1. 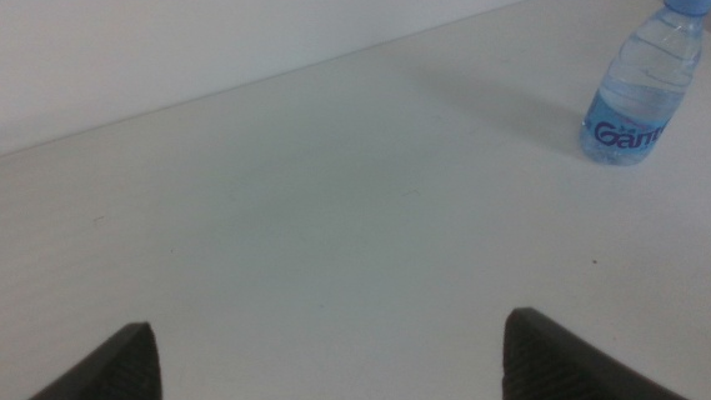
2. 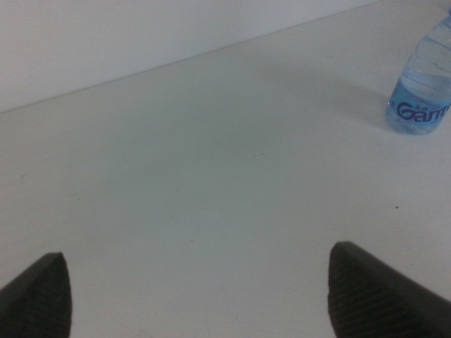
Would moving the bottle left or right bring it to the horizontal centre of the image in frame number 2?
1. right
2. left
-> 2
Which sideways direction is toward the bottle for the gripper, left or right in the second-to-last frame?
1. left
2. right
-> 2
